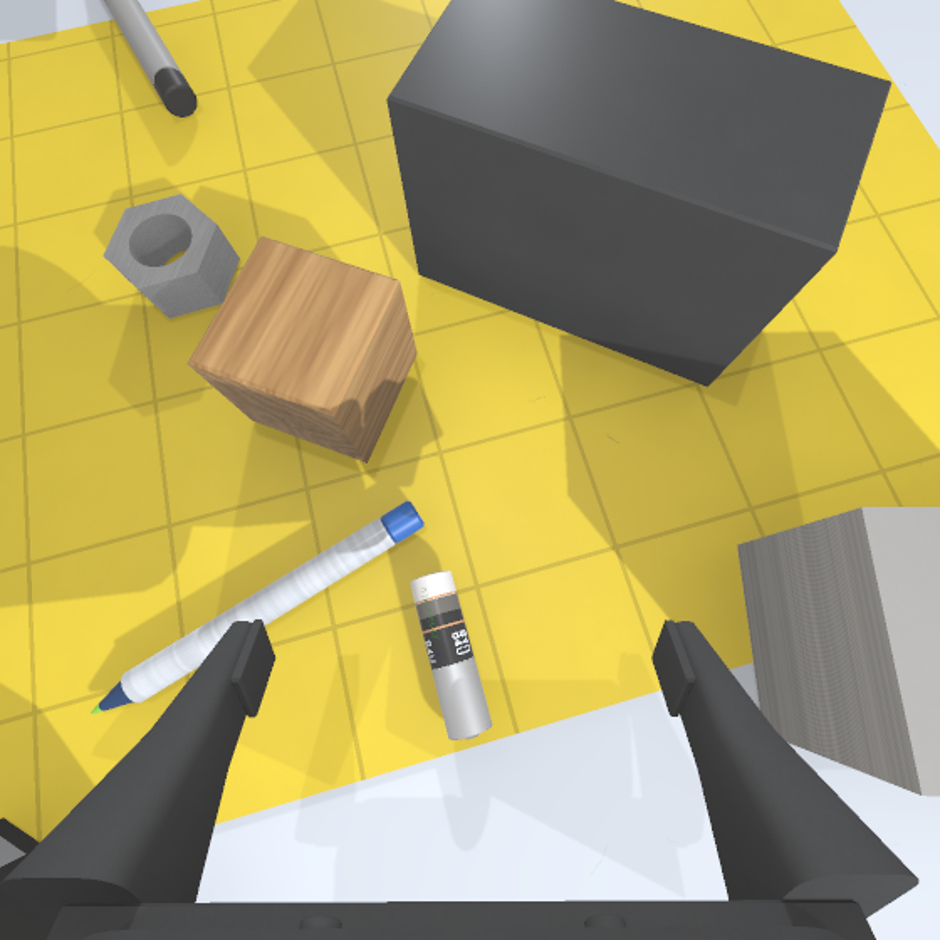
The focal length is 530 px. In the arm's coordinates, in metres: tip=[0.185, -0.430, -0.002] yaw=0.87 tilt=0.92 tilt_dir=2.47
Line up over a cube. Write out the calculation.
Cube: pixel (311, 348)
Going straight down, the gripper lands at: (470, 632)
Error right in the picture ≈ -0.047 m
Error up in the picture ≈ 0.082 m
Picture right, in the arm's axes = (cos(yaw), sin(yaw)) = (cos(0.87), sin(0.87)) = (0.645, 0.764)
Picture up, in the arm's axes = (-sin(yaw), cos(yaw)) = (-0.764, 0.645)
Move = error right × picture right + error up × picture up = -0.047 × (0.645, 0.764) + 0.082 × (-0.764, 0.645) = (-0.093, 0.017) m
Goal = tip + move = (0.185, -0.430) + (-0.093, 0.017) = (0.092, -0.413) m
Distance to move = √((-0.093)² + 0.017²) = 0.095 m
Lined up before the move (within 0.02 m)? 0.095 ≥ 0.02, so no
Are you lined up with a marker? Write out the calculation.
Marker: pixel (264, 605)
Going straight down, the gripper lands at: (470, 632)
Error right in the picture ≈ -0.068 m
Error up in the picture ≈ 0.009 m
Picture right, in the arm's axes = (cos(yaw), sin(yaw)) = (cos(0.87), sin(0.87)) = (0.645, 0.764)
Picture up, in the arm's axes = (-sin(yaw), cos(yaw)) = (-0.764, 0.645)
Move = error right × picture right + error up × picture up = -0.068 × (0.645, 0.764) + 0.009 × (-0.764, 0.645) = (-0.051, -0.046) m
Goal = tip + move = (0.185, -0.430) + (-0.051, -0.046) = (0.134, -0.476) m
Distance to move = √((-0.051)² + (-0.046)²) = 0.069 m
Lined up (within 0.02 m)? 0.069 ≥ 0.02, so no
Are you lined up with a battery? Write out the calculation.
Battery: pixel (450, 657)
Going straight down, the gripper lands at: (470, 632)
Error right in the picture ≈ -0.007 m
Error up in the picture ≈ -0.007 m
Picture right, in the arm's axes = (cos(yaw), sin(yaw)) = (cos(0.87), sin(0.87)) = (0.645, 0.764)
Picture up, in the arm's axes = (-sin(yaw), cos(yaw)) = (-0.764, 0.645)
Move = error right × picture right + error up × picture up = -0.007 × (0.645, 0.764) + (-0.007) × (-0.764, 0.645) = (0.001, -0.010) m
Goal = tip + move = (0.185, -0.430) + (0.001, -0.010) = (0.186, -0.440) m
Distance to move = √(0.001² + (-0.010)²) = 0.010 m
Lined up (within 0.02 m)? 0.010 < 0.02, so yes
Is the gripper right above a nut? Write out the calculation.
Nut: pixel (167, 239)
Going straight down, the gripper lands at: (470, 632)
Error right in the picture ≈ -0.126 m
Error up in the picture ≈ 0.155 m
Picture right, in the arm's axes = (cos(yaw), sin(yaw)) = (cos(0.87), sin(0.87)) = (0.645, 0.764)
Picture up, in the arm's axes = (-sin(yaw), cos(yaw)) = (-0.764, 0.645)
Move = error right × picture right + error up × picture up = -0.126 × (0.645, 0.764) + 0.155 × (-0.764, 0.645) = (-0.200, 0.004) m
Goal = tip + move = (0.185, -0.430) + (-0.200, 0.004) = (-0.015, -0.426) m
Distance to move = √((-0.200)² + 0.004²) = 0.200 m
Lined up (within 0.02 m)? 0.200 ≥ 0.02, so no
